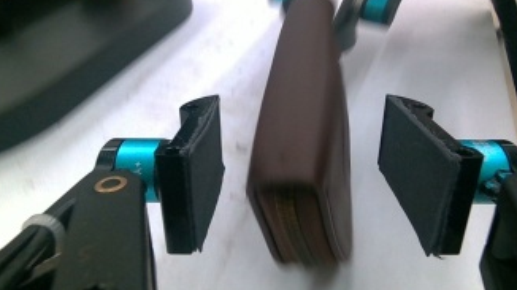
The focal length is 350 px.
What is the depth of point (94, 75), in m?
0.25
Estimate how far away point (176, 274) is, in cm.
15.7
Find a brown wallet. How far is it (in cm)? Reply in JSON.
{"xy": [300, 159], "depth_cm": 10.5}
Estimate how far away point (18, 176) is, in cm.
19.8
